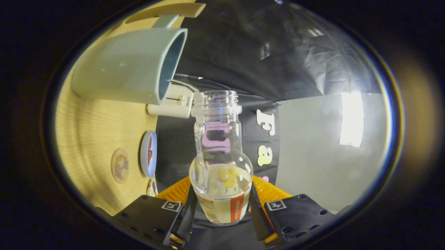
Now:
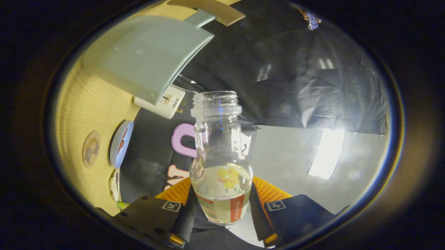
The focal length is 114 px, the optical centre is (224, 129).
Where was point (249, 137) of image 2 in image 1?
[271, 116]
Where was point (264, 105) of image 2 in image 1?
[276, 81]
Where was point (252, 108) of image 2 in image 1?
[265, 87]
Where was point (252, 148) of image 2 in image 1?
[278, 126]
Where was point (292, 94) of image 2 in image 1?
[299, 64]
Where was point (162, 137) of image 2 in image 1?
[188, 138]
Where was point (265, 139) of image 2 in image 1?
[288, 114]
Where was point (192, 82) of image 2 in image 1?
[199, 78]
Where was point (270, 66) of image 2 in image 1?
[267, 43]
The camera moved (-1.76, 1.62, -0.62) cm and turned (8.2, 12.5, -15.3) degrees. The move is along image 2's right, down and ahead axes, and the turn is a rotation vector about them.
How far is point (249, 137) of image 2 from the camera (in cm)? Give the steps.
Match in image 1: (271, 116)
Lens distortion: small
With the camera's turn undone = (271, 116) rotated by (-8.2, -12.5, 15.3) degrees = (244, 141)
Disparity in x = 244 − 249 = -5 px, too small to triangulate
Estimated depth ≈ 159.5 cm
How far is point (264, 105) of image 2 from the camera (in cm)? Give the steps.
Match in image 1: (276, 81)
Lens distortion: too large to triangulate
Estimated depth ≈ 108.4 cm
